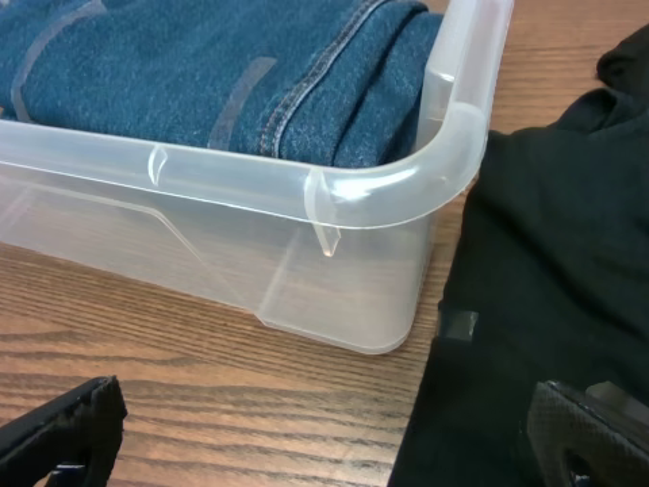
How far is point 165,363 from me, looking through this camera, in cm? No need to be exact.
22 centimeters.
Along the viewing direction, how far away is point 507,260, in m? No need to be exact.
0.21 meters.
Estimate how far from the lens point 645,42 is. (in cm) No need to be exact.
27 centimeters.
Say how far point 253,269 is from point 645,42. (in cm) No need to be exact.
28 centimeters.
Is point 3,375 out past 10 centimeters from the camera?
Yes.
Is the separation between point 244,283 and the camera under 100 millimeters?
No.
